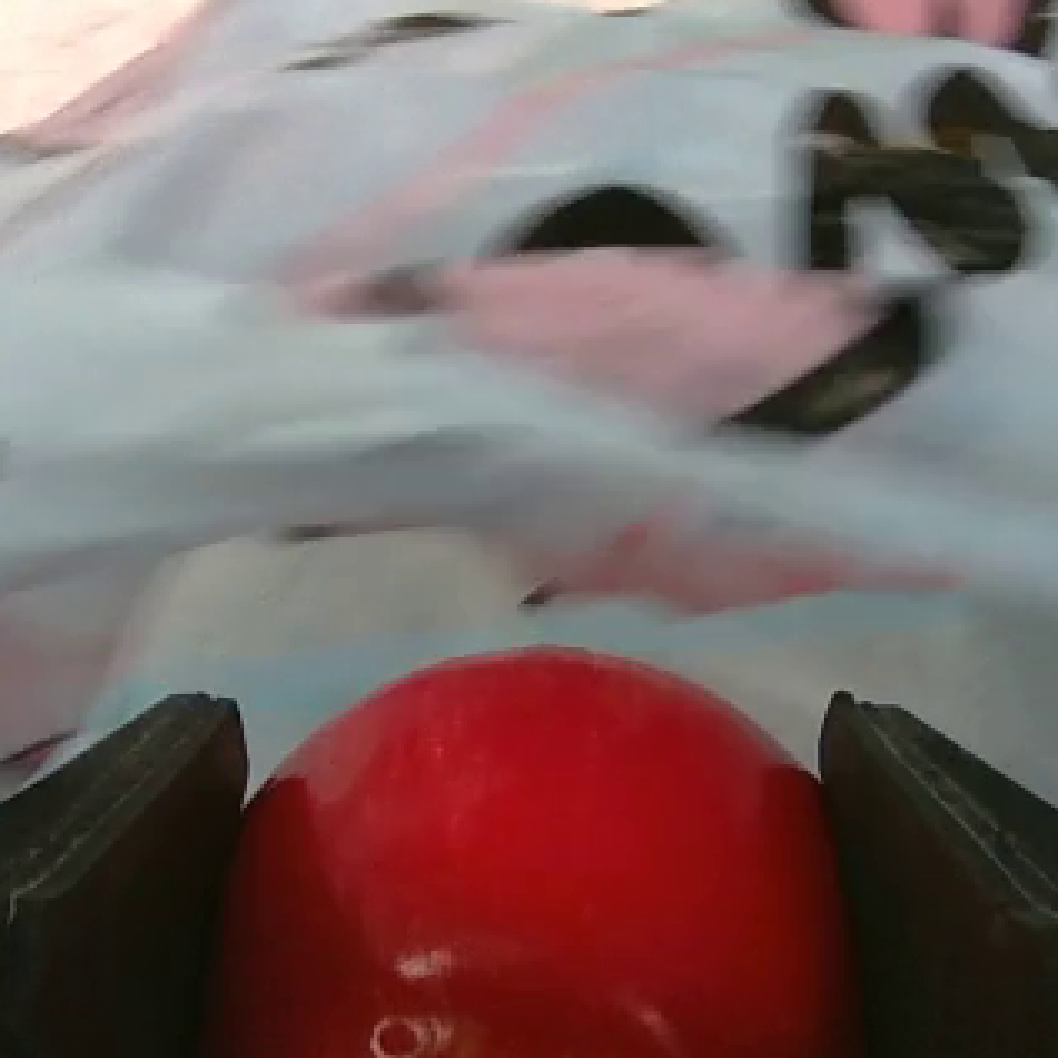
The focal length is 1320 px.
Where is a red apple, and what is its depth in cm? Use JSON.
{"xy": [529, 1032], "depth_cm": 10.0}
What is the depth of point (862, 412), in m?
0.191
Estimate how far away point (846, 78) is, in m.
0.200
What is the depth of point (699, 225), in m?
0.201
